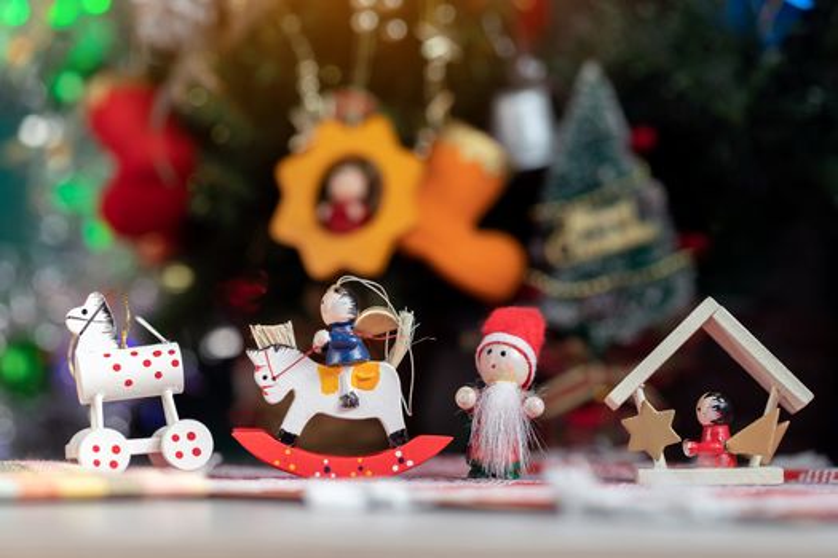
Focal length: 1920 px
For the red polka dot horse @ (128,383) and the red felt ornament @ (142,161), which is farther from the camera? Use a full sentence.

Seen from the camera, of the red polka dot horse @ (128,383) and the red felt ornament @ (142,161) the further one is the red felt ornament.

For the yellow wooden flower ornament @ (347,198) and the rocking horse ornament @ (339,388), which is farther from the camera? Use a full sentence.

Seen from the camera, of the yellow wooden flower ornament @ (347,198) and the rocking horse ornament @ (339,388) the further one is the yellow wooden flower ornament.

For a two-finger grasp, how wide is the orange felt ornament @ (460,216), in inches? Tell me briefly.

In reality, the orange felt ornament @ (460,216) is 1.7 inches wide.

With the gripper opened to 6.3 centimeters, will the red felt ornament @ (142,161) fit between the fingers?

Yes.

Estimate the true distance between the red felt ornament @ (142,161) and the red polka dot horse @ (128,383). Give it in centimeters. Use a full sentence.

The vector from the red felt ornament @ (142,161) to the red polka dot horse @ (128,383) has a length of 30.2 centimeters.

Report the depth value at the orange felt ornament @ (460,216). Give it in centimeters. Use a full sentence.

The camera sees the orange felt ornament @ (460,216) at a depth of 83.1 centimeters.

